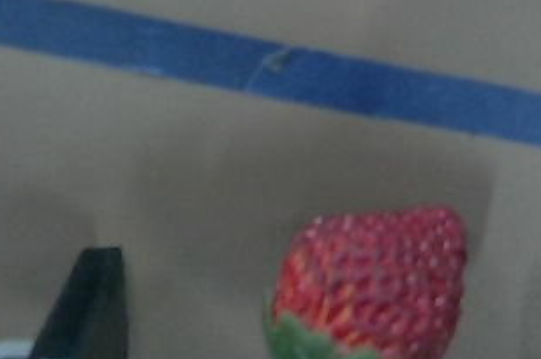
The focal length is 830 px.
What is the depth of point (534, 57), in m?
0.14
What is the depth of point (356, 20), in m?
0.14
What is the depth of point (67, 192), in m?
0.14
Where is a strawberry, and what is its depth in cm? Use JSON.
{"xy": [362, 312], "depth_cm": 12.5}
